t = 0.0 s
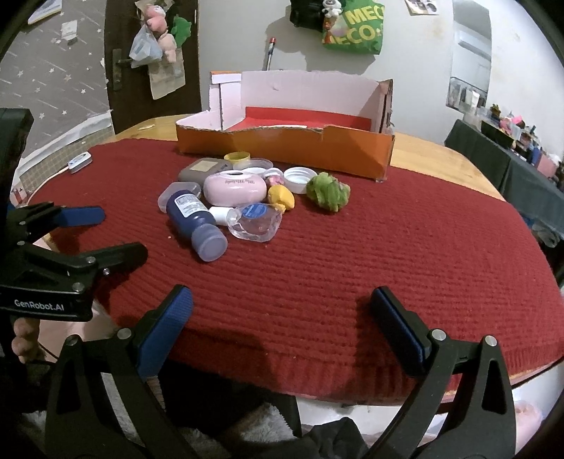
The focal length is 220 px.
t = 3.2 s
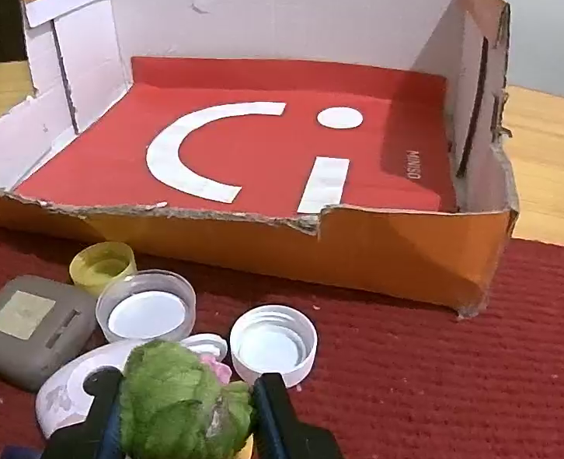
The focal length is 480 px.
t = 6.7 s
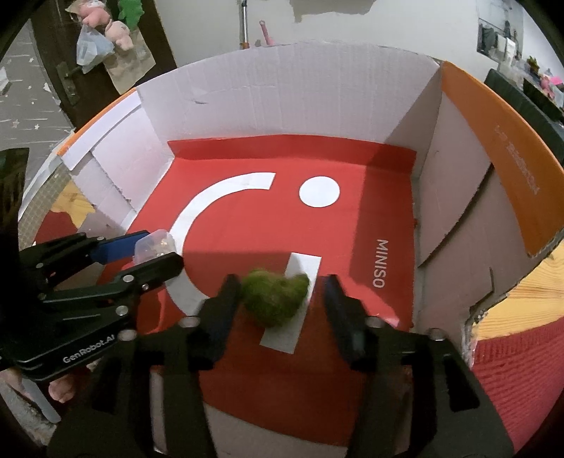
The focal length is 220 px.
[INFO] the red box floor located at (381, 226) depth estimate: 14.3 centimetres
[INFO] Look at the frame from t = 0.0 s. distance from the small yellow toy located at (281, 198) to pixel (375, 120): 30.4 centimetres
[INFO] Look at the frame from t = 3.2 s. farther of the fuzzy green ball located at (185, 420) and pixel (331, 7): pixel (331, 7)
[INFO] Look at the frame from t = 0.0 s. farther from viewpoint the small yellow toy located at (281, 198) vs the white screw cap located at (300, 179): the white screw cap
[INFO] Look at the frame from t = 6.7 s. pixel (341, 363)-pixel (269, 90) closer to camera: pixel (341, 363)
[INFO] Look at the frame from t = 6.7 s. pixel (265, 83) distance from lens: 14.5 centimetres
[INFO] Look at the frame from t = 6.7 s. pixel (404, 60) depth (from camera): 9.2 centimetres
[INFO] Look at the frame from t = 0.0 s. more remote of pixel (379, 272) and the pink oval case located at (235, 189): the pink oval case located at (235, 189)
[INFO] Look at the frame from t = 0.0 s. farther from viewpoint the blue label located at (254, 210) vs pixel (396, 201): pixel (396, 201)
